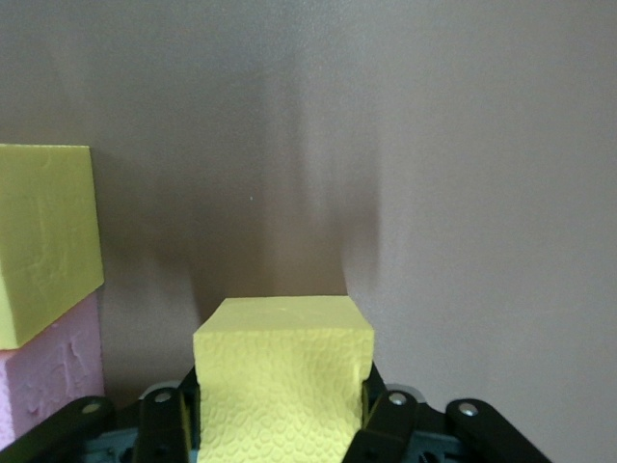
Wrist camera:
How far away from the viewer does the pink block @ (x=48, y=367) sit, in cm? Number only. 14.0
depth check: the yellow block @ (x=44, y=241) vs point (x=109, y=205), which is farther point (x=109, y=205)
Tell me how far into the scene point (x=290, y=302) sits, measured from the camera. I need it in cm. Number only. 16.8
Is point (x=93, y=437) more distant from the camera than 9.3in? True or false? False.
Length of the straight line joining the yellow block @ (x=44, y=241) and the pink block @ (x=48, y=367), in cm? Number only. 4.9
